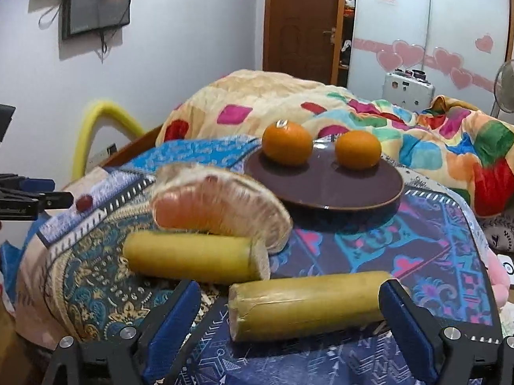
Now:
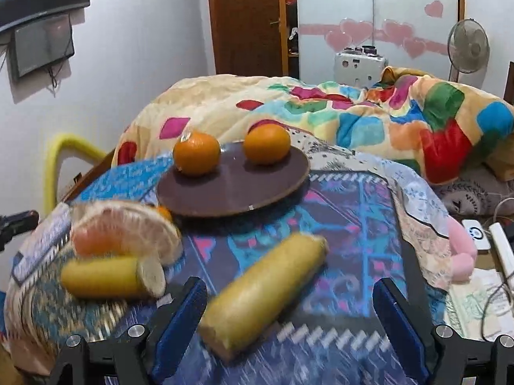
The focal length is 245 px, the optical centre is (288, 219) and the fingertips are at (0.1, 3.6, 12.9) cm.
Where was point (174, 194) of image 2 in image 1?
[263, 179]
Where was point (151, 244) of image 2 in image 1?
[258, 228]
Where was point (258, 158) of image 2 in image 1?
[349, 161]
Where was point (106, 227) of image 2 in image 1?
[207, 198]
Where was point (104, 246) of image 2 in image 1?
[199, 219]
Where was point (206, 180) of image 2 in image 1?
[295, 172]
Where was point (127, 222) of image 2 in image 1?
[234, 197]
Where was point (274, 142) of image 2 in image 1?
[366, 149]
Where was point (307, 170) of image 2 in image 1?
[402, 183]
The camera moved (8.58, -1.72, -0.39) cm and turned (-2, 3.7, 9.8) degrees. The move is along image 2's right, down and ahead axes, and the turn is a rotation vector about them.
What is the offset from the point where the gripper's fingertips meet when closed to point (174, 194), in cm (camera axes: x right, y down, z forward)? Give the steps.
Same point in image 1: (263, 179)
Lens distortion: too large to triangulate
Depth by eye ≈ 27.4 cm
Right of the camera ≈ -13.9 cm
Down from the camera ≈ -3.1 cm
Offset = (right, down, depth) - fingertips = (-13.9, -3.1, 27.4) - (0.1, 3.6, 12.9) = (-14.0, -6.7, 14.5) cm
Between the fingers? no
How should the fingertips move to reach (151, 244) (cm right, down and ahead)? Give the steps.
Same point in image 1: (258, 228)
Lens distortion: too large to triangulate
Depth by eye ≈ 18.7 cm
Right of the camera ≈ -11.9 cm
Down from the camera ≈ 2.2 cm
Offset = (right, down, depth) - fingertips = (-11.9, 2.2, 18.7) - (0.1, 3.6, 12.9) = (-12.0, -1.4, 5.8) cm
Between the fingers? no
